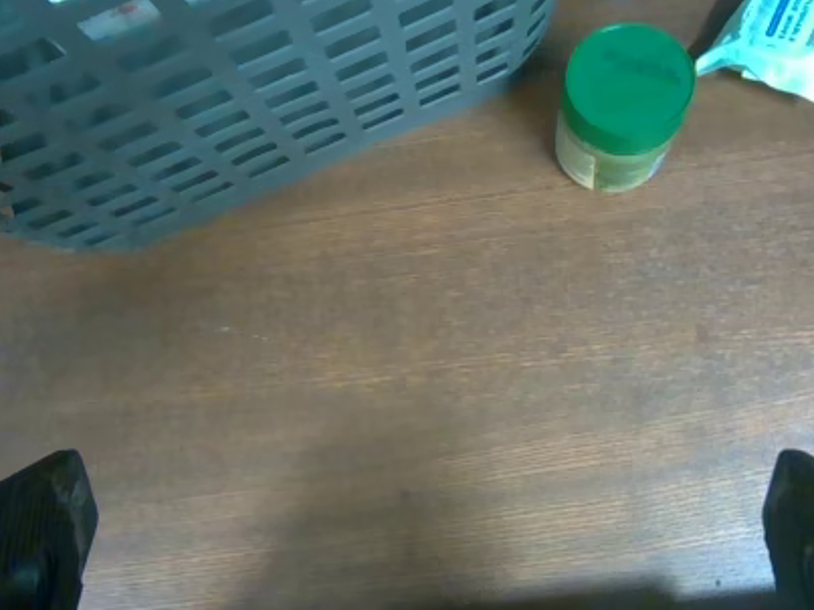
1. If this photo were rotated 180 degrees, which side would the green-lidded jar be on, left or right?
Left.
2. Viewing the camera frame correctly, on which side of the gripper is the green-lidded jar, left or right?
Right.
